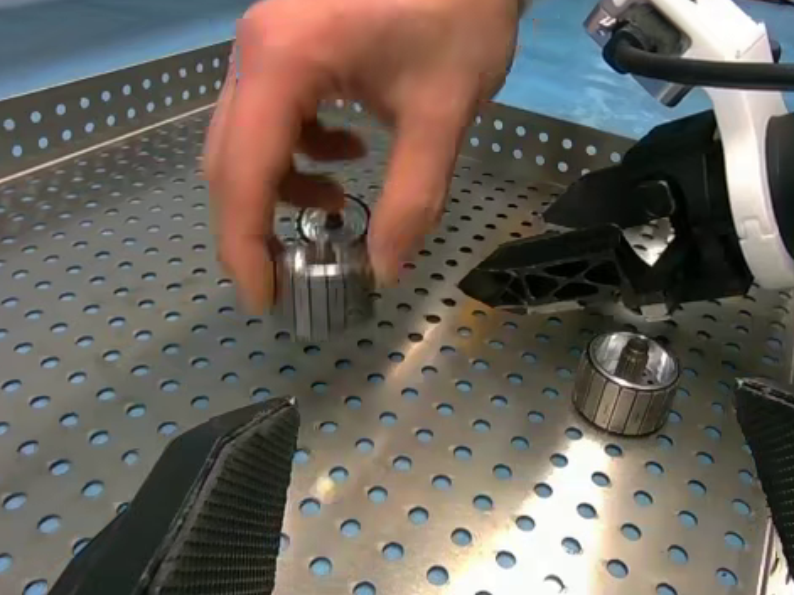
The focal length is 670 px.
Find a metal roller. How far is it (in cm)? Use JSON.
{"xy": [626, 378], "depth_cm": 22.6}
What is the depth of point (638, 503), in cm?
21.4
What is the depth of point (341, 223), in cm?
24.6
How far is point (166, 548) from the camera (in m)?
0.064
